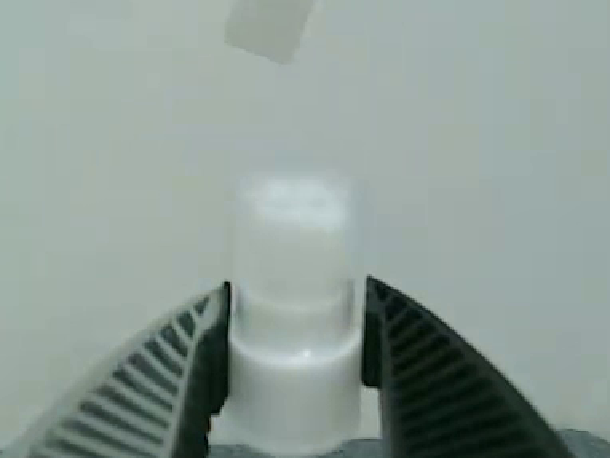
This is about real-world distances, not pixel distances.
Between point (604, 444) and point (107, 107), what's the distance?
Around 591 mm.
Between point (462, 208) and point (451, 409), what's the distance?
Around 567 mm.
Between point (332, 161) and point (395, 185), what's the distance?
Around 66 mm.
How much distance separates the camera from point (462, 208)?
Around 649 mm.
